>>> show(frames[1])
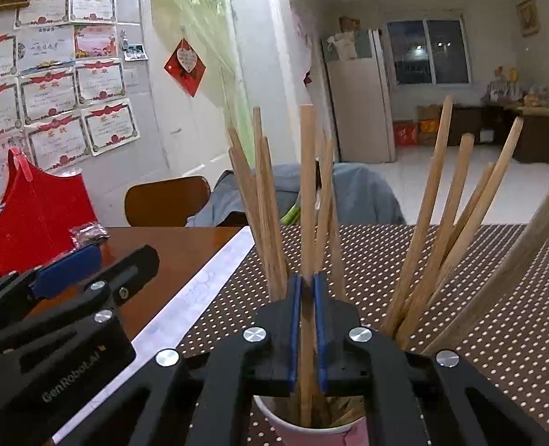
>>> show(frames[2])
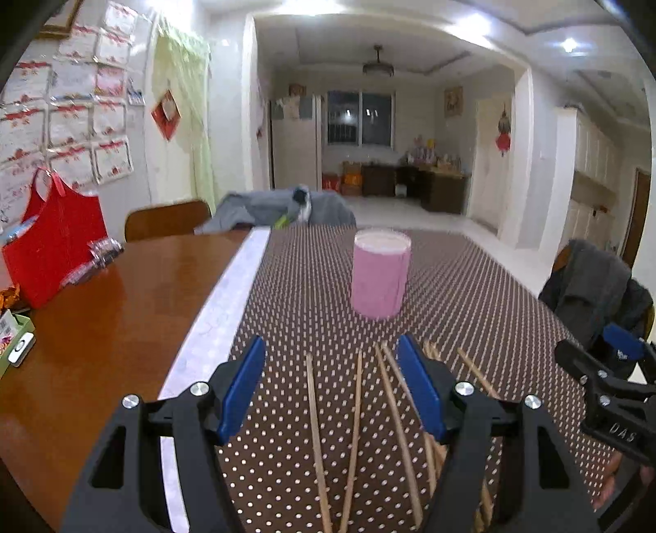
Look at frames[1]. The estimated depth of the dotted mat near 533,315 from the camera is 0.2 m.
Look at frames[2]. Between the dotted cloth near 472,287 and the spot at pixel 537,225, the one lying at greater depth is the spot at pixel 537,225.
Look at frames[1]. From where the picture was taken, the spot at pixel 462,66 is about 3.0 m away.
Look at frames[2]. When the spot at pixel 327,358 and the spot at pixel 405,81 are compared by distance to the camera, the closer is the spot at pixel 327,358.
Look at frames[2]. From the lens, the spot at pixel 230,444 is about 0.2 m away.
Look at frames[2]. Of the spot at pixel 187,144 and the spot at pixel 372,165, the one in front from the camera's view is the spot at pixel 187,144.
